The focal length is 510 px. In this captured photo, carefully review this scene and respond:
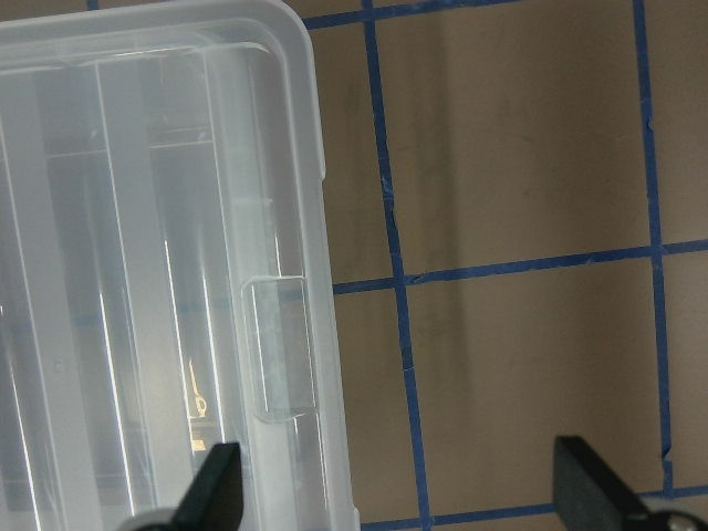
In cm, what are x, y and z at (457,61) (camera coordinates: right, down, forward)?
(8.9, -18.0, 45.3)

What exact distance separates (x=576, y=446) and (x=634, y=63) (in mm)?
431

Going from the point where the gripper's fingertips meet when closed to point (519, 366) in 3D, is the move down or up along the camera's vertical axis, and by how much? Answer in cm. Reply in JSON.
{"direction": "down", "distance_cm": 3.8}

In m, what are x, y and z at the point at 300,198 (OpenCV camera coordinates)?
(-0.033, -0.039, 0.300)

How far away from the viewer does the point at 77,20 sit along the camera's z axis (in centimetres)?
28.6

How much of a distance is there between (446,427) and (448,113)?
29.2cm

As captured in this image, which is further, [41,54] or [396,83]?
[396,83]

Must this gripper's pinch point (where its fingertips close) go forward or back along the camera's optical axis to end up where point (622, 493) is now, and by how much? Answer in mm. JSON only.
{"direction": "back", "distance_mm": 47}

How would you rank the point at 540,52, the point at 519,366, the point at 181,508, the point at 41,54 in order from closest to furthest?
the point at 181,508
the point at 41,54
the point at 540,52
the point at 519,366

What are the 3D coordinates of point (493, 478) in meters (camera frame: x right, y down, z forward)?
(0.133, 0.206, 0.498)

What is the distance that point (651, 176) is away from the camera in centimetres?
46.3

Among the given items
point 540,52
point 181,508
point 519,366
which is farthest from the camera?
point 519,366

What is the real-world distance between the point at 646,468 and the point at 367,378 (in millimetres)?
284

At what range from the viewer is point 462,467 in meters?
0.497

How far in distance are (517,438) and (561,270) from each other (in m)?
0.166

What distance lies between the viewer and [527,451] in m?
0.494

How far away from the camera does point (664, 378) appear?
484 mm

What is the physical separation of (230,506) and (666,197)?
47.3 cm

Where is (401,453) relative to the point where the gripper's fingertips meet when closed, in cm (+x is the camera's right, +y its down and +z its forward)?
(3.1, 12.3, 33.5)

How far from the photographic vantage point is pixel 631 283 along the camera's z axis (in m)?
0.474

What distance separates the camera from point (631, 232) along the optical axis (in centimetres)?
46.9

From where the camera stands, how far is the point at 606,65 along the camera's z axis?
1.485ft

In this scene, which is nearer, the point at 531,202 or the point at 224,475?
the point at 224,475

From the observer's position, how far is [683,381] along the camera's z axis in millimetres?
484

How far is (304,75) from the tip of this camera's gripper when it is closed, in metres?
0.212

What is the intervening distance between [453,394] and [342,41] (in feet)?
1.108

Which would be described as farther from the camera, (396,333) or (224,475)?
(396,333)
